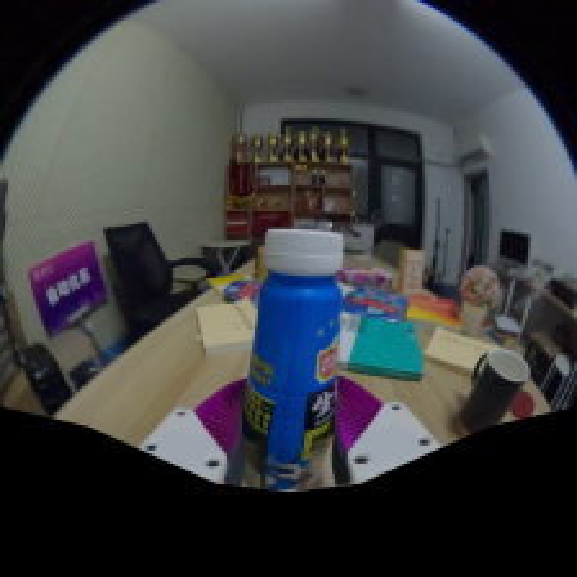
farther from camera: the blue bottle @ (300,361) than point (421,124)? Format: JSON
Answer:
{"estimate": false}
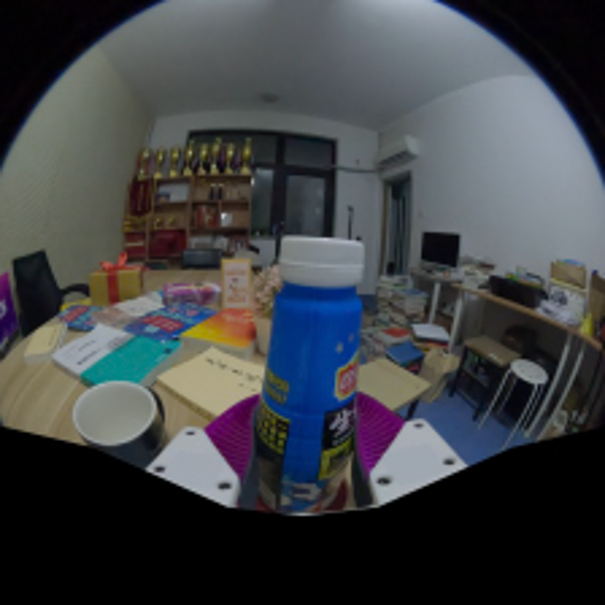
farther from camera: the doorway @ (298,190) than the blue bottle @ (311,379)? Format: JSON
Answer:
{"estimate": true}
